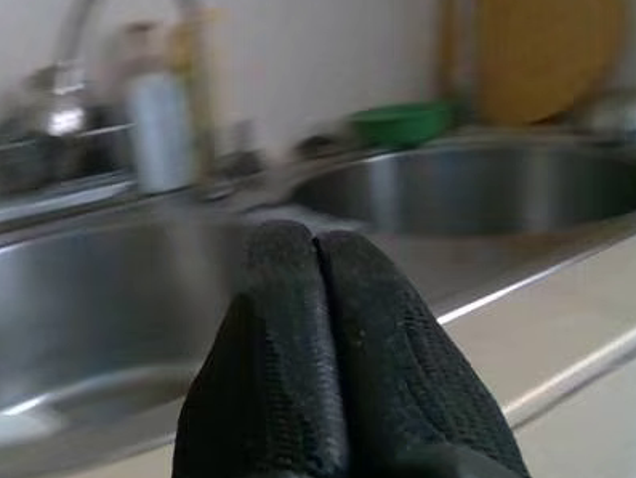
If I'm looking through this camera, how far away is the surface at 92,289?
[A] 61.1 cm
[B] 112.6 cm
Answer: [A] 61.1 cm
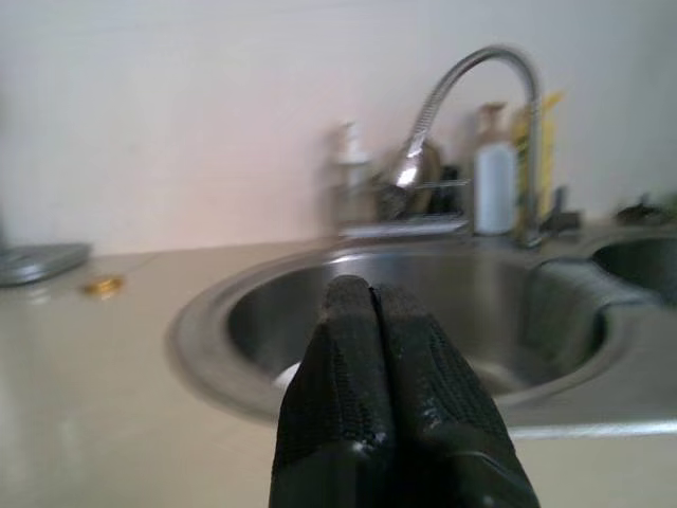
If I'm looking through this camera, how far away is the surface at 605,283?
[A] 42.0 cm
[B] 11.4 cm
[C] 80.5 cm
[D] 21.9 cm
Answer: [A] 42.0 cm
